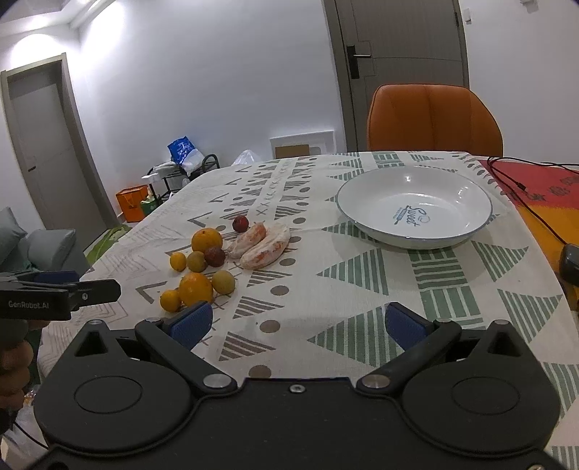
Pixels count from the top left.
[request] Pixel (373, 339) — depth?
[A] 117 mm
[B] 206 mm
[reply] B
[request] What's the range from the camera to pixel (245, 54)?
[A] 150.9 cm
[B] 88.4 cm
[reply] A
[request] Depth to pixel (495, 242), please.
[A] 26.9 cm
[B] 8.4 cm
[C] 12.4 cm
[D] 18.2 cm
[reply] A
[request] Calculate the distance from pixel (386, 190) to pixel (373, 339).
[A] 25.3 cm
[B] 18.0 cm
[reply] A
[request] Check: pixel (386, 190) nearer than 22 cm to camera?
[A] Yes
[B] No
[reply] B
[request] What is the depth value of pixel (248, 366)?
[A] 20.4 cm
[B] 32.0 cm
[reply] A
